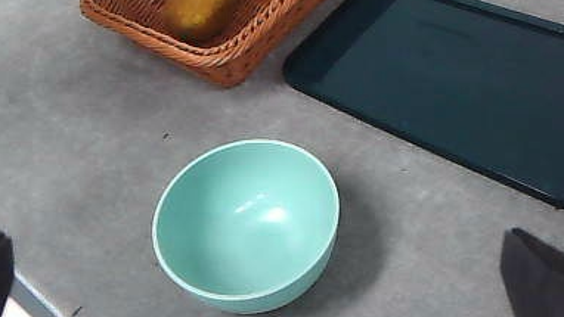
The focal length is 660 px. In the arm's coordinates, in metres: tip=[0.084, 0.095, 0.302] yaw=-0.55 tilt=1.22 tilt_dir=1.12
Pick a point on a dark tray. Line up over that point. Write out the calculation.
Dark tray: at (477, 87)
Spot straight below the gripper: below the picture
Gap right in the picture ≈ 0.109 m
Gap up in the picture ≈ 0.316 m
Picture right, in the arm's axes = (cos(yaw), sin(yaw)) = (cos(-0.55), sin(-0.55)) = (0.853, -0.523)
Picture up, in the arm's axes = (-sin(yaw), cos(yaw)) = (0.523, 0.853)
Move = gap right × picture right + gap up × picture up = 0.109 × (0.853, -0.523) + 0.316 × (0.523, 0.853) = (0.258, 0.213) m
New position = tip + move = (0.084, 0.095) + (0.258, 0.213) = (0.342, 0.308) m
Distance to move = √(0.258² + 0.213²) = 0.335 m
Lined up to begin with (within 0.02 m)? 0.335 ≥ 0.02, so no
